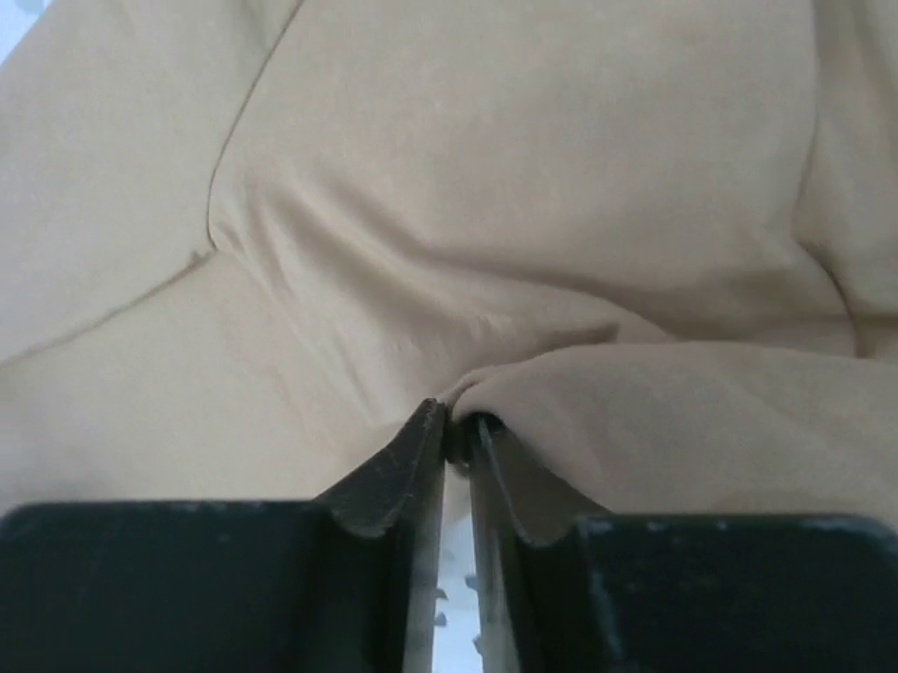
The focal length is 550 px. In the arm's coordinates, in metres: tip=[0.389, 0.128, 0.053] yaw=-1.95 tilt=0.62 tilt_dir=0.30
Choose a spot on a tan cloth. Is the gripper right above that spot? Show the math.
Tan cloth: at (288, 220)
Where the gripper would land: (486, 377)
Gap right in the image: about -0.085 m
Gap up in the image: about 0.037 m
Image right, in the arm's axes = (cos(yaw), sin(yaw)) = (cos(-1.95), sin(-1.95)) = (-0.370, -0.929)
Image up, in the arm's axes = (-sin(yaw), cos(yaw)) = (0.929, -0.370)
Move = gap right * image right + gap up * image up = -0.085 * (-0.370, -0.929) + 0.037 * (0.929, -0.370) = (0.066, 0.065) m
Goal = tip + move = (0.389, 0.128) + (0.066, 0.065) = (0.455, 0.193) m
Length of the move = sqrt(0.066^2 + 0.065^2) = 0.093 m
Lined up (within 0.02 m)? 0.093 >= 0.02, so no
